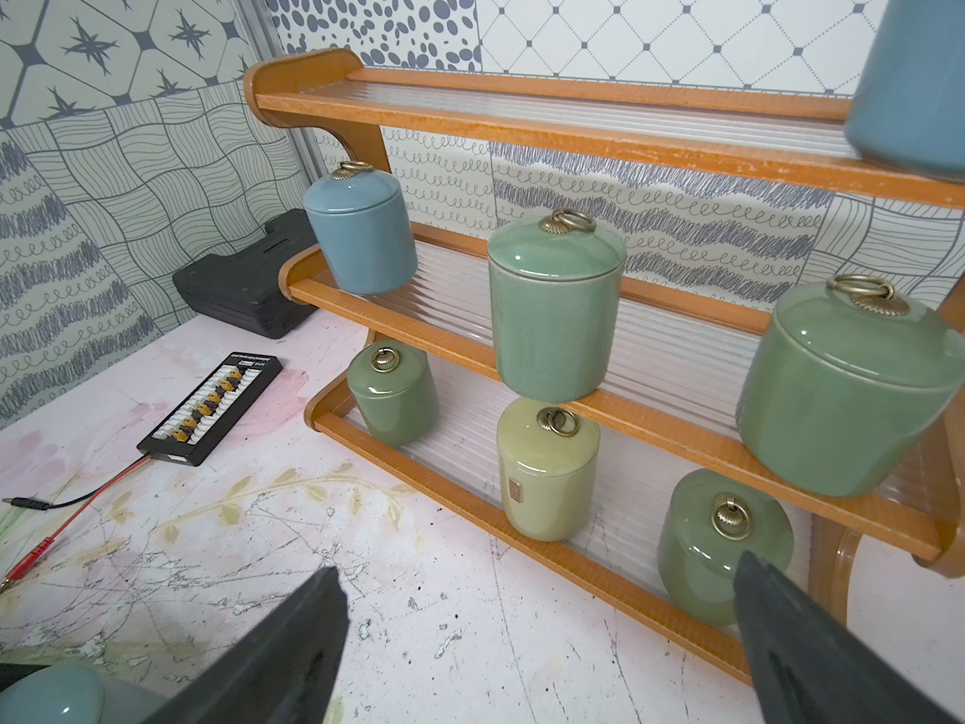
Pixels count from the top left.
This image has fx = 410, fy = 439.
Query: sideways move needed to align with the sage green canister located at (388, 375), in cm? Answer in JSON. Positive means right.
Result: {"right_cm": -13.7}
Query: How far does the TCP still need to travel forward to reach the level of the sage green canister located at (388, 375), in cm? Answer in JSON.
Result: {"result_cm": 25.5}
